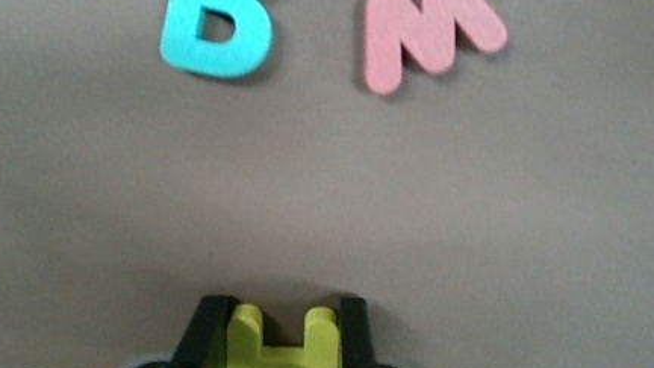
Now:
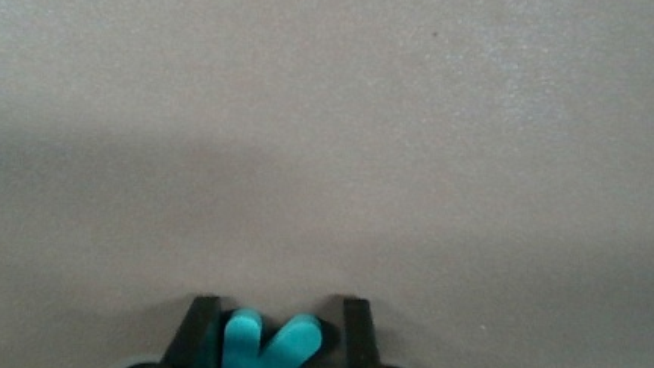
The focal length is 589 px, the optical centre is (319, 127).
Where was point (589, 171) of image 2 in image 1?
out of view
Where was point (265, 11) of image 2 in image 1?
out of view
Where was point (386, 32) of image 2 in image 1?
out of view
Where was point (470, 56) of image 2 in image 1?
out of view
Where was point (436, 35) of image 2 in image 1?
out of view
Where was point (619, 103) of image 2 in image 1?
out of view
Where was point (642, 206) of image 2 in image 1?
out of view
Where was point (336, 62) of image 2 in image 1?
out of view
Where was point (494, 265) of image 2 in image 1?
out of view
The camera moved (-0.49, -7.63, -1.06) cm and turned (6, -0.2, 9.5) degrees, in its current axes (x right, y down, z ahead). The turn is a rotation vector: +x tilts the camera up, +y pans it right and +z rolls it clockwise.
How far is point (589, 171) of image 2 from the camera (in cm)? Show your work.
In image 1: out of view, so can't triangulate
Depth ≈ 16.0 cm
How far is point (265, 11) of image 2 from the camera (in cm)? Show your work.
In image 1: out of view, so can't triangulate
Depth ≈ 15.6 cm
